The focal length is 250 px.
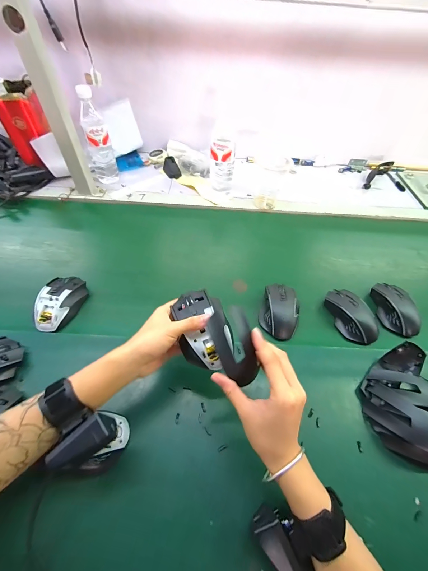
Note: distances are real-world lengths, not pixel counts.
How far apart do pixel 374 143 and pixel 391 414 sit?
835 mm

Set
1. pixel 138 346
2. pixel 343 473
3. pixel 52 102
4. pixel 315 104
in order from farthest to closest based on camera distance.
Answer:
pixel 315 104 → pixel 52 102 → pixel 343 473 → pixel 138 346

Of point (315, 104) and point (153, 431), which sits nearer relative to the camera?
point (153, 431)

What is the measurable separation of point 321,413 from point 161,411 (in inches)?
9.62

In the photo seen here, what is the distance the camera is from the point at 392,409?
0.365 metres

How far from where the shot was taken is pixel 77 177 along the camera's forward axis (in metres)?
0.664

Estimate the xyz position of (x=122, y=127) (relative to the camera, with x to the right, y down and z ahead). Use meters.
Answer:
(-0.282, -0.486, 0.779)

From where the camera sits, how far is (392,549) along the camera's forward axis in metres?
0.300

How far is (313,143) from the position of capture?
856 mm

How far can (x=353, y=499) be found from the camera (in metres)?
0.327

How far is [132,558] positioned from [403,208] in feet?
3.117

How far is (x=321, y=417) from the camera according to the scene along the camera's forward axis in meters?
0.384

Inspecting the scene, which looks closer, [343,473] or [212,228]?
[343,473]

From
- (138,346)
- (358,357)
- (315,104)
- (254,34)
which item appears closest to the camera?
(138,346)

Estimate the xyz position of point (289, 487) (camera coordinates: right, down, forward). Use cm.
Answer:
(8.1, 21.5, 27.1)

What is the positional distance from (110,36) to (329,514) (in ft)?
3.327

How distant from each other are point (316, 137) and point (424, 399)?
0.812m

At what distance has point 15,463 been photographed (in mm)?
271

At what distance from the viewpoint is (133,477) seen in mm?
344

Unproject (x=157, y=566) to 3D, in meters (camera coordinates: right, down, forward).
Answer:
(-0.066, 0.329, 0.296)

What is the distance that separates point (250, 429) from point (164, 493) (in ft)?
0.550

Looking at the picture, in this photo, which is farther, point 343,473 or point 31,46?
point 31,46

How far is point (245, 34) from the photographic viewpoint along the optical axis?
67.5 centimetres
